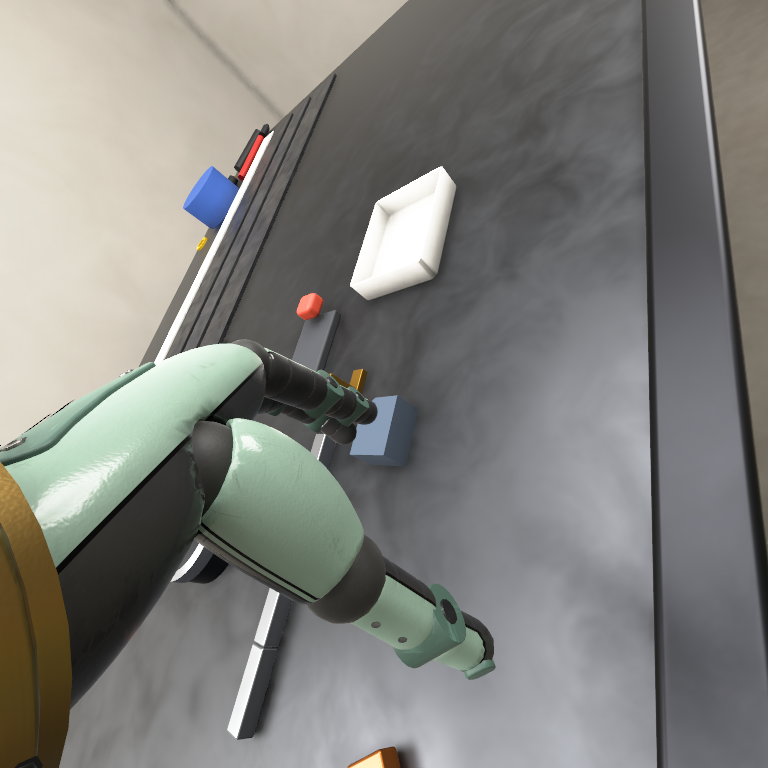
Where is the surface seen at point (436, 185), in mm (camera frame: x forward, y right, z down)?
(461, 59, -222)

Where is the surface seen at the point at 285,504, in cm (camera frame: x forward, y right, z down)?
(7.5, -1.8, 2.2)

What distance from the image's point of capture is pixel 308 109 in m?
1.029

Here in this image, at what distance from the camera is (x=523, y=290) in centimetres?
33.0

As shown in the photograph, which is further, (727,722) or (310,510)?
(727,722)

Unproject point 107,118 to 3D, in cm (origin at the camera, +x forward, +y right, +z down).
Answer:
(165.1, -110.6, -106.2)

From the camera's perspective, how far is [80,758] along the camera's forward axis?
455mm

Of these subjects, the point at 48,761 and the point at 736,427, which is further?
the point at 736,427

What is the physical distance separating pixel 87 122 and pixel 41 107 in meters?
0.139

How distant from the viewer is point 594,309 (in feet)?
0.924

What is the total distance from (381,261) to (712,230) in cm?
32.1

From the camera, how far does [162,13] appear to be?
6.099ft

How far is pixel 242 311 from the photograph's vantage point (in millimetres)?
734

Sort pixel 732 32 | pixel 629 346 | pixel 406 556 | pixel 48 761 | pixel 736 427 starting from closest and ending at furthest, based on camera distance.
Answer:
pixel 48 761, pixel 736 427, pixel 629 346, pixel 406 556, pixel 732 32

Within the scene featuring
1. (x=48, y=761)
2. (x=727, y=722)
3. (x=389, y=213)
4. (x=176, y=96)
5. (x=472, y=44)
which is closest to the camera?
(x=48, y=761)

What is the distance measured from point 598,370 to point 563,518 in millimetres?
95

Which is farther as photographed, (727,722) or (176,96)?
(176,96)

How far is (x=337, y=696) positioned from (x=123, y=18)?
2.510 meters

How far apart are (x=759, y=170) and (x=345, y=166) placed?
113.8 cm

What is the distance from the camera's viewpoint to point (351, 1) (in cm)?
173.1

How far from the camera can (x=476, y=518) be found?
0.272 meters

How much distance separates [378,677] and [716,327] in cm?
28.6

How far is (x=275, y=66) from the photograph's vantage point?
2.044 metres
